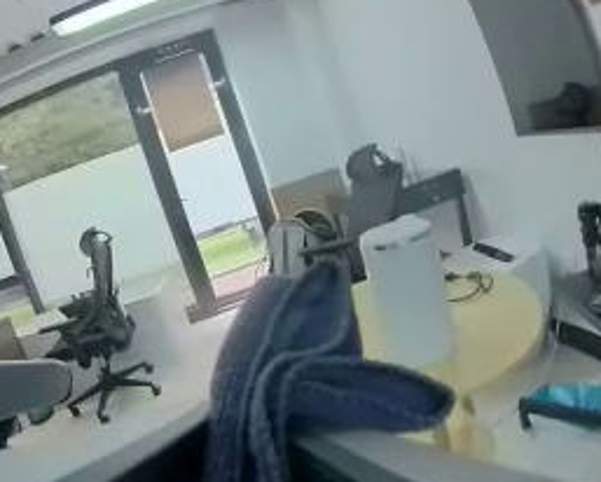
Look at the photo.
- Verify: point [534, 286] has smaller depth from the camera than point [108, 186].
= Yes
- What is the depth value of point [47, 307] (m)? Digits only.
= 2.90
- Find which of point [401, 160] and point [508, 303] lies farther from the camera.
= point [401, 160]
- What's the range from the camera to point [40, 272] (m)? Digits only.
= 2.84
- Depth of point [111, 183] from the viewer (m)? Digits only.
= 2.90
